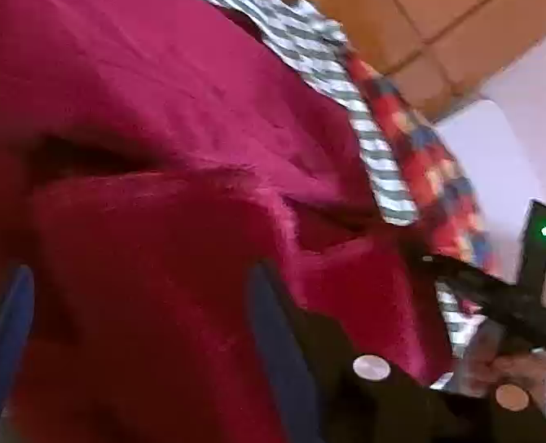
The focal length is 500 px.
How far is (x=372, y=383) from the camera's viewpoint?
0.082 meters

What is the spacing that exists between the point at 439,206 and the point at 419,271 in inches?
11.48

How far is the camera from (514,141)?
1.271 metres

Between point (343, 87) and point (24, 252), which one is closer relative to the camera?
point (24, 252)

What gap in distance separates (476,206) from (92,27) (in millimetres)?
815

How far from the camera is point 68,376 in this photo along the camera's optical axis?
155 millimetres

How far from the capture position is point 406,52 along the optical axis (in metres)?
1.043

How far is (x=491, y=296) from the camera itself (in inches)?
15.87

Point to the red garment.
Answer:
(138,60)

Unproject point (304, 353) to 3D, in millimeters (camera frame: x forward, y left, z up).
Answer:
(91, -7, -24)

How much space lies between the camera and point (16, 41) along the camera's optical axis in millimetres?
180

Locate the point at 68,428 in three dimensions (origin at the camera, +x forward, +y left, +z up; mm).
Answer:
(149, 64, -72)

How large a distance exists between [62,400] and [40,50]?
140mm

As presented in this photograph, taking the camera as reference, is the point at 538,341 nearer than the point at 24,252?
No

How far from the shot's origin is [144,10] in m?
0.265

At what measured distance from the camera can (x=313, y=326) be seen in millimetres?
98

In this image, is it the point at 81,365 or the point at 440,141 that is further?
the point at 440,141

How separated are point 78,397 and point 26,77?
0.128 metres
